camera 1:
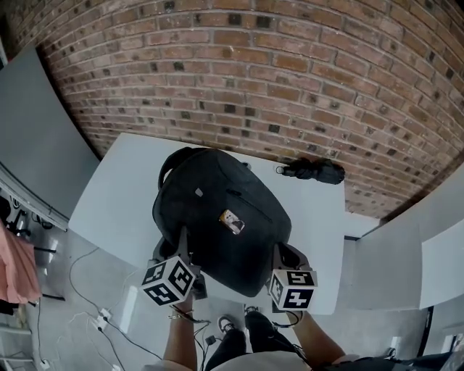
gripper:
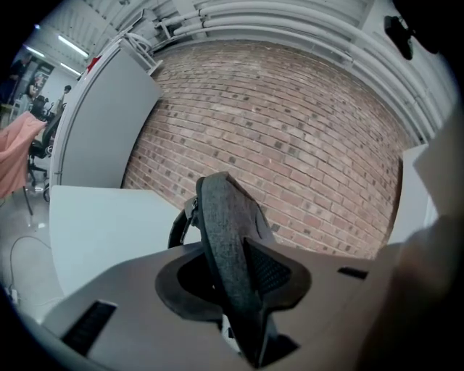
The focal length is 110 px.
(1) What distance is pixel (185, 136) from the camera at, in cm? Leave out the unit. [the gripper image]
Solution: 65.6
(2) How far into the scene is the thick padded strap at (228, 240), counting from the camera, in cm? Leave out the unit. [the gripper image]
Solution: 8.6
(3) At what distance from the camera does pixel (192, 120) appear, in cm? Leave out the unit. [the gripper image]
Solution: 65.3
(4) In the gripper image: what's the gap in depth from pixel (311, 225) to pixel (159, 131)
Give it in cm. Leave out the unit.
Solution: 21.7
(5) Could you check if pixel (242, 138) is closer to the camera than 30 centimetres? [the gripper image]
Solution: No
